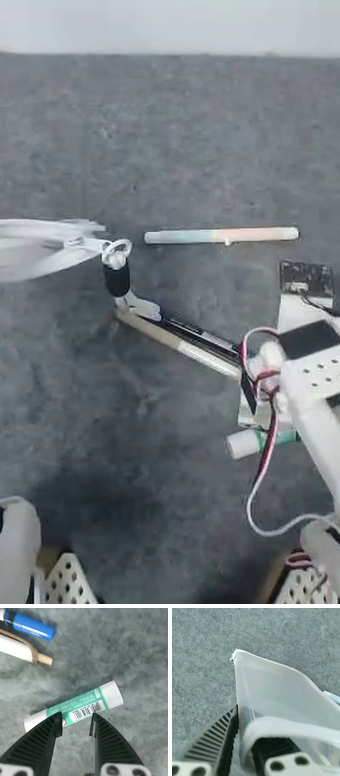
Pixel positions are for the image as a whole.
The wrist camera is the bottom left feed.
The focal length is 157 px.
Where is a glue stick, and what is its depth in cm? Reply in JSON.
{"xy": [78, 707], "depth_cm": 11.7}
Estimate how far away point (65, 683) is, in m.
0.130
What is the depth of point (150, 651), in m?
0.118
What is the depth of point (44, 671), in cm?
12.5
